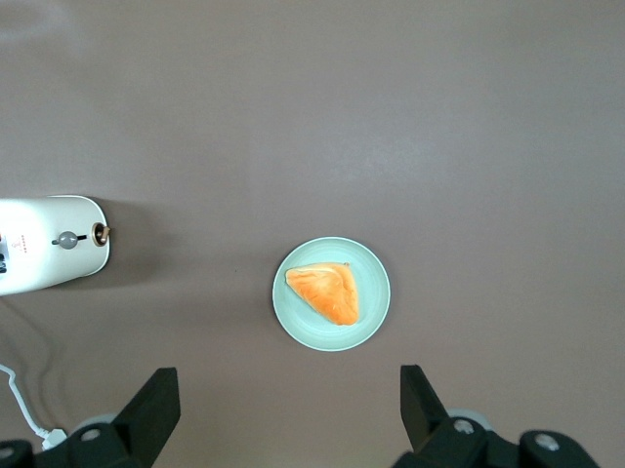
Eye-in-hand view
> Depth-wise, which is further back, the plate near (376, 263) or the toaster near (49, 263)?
plate
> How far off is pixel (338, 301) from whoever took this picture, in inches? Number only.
24.8
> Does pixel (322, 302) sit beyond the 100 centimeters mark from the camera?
No
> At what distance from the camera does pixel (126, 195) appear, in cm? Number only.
64.0
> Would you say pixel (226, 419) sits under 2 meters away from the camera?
Yes
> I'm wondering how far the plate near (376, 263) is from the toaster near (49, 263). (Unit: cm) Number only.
48.2
